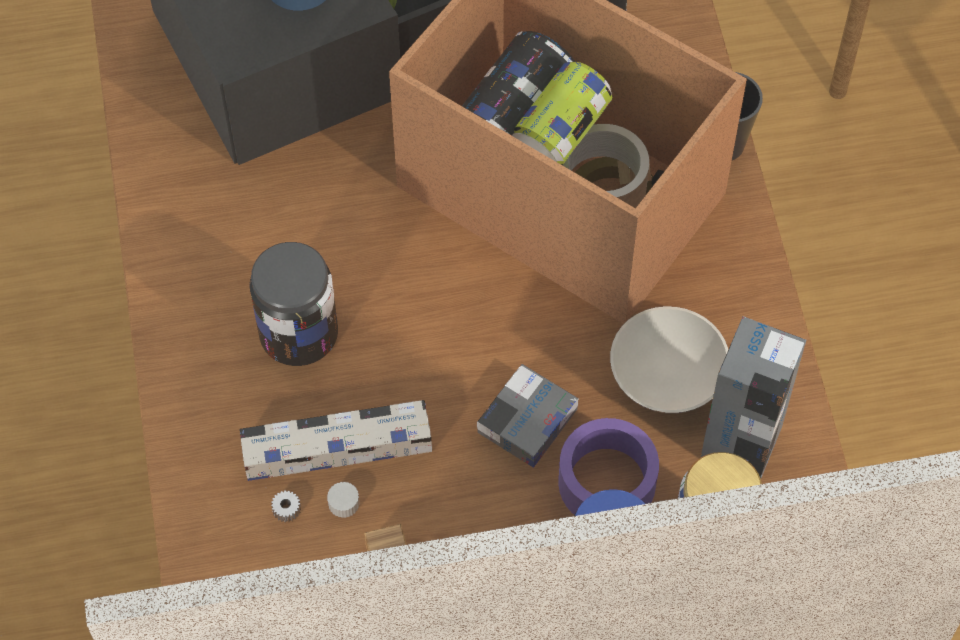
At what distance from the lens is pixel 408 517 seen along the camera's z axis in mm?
2189

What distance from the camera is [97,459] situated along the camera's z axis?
3103 millimetres

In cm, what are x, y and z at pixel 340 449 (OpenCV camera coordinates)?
(-14.1, 13.1, 218.4)

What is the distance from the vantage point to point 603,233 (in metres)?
2.17

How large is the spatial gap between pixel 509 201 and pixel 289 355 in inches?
10.98

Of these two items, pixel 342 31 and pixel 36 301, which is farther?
pixel 36 301

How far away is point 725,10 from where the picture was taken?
3.48 meters

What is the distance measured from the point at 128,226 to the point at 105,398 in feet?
2.76

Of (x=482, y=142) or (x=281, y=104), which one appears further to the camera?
(x=281, y=104)

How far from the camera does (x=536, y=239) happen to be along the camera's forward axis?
2267 mm

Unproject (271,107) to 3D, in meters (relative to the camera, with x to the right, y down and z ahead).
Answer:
(-0.225, -0.229, 2.327)

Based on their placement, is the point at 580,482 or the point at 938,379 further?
the point at 938,379

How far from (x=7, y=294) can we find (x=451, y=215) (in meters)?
1.12

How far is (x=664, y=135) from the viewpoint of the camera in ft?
7.68

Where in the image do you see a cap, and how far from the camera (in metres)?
[343, 499], 2.179 metres

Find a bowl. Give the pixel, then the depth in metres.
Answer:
(668, 359), 2.269 metres

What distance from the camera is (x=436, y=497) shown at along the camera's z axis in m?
2.20

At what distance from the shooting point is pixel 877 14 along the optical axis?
3.47 m

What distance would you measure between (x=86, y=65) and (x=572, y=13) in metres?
1.37
